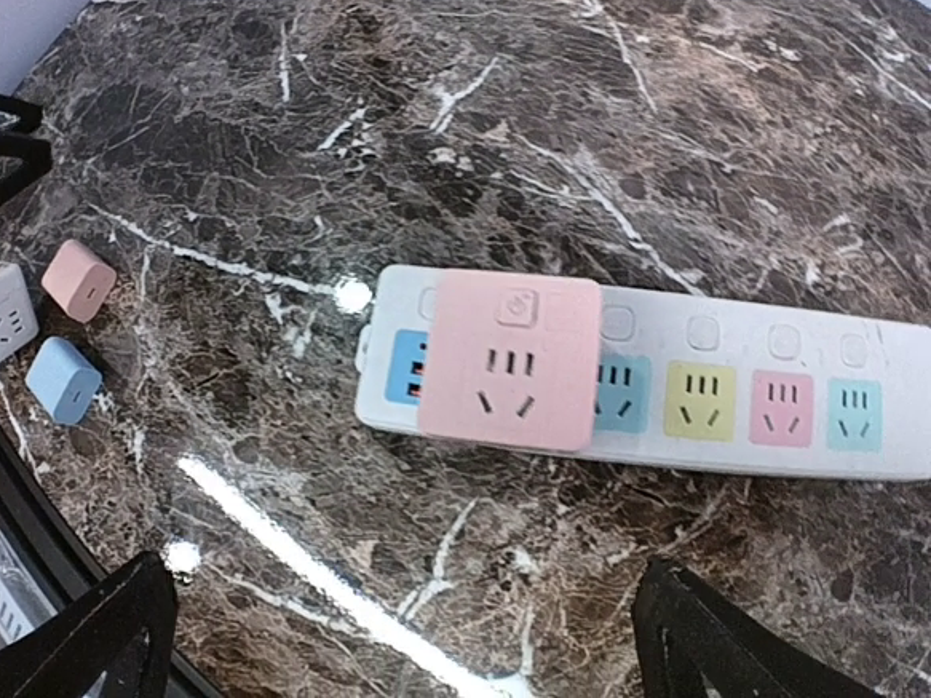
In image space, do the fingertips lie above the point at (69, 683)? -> Yes.
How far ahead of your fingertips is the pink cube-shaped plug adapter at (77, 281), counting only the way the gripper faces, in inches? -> The forward distance from the fingertips along the gripper's pointing direction to the pink cube-shaped plug adapter at (77, 281) is 9.1 inches.
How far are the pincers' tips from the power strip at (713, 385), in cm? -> The gap between the jaw tips and the power strip at (713, 385) is about 18.4 centimetres.
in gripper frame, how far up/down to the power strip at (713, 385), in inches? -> For the arm to point straight at the power strip at (713, 385), its up/down shift in the gripper's own frame is 1.3 inches down.
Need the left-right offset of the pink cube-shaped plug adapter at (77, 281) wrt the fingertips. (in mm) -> The left-right offset of the pink cube-shaped plug adapter at (77, 281) with respect to the end effector is 217 millimetres left.
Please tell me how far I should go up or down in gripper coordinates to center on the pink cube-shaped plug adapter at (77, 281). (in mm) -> The TCP, moving up or down in the end effector's frame to center on the pink cube-shaped plug adapter at (77, 281), needs to go 29 millimetres down.
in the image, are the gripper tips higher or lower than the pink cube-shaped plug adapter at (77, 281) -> The gripper tips are lower in the image.
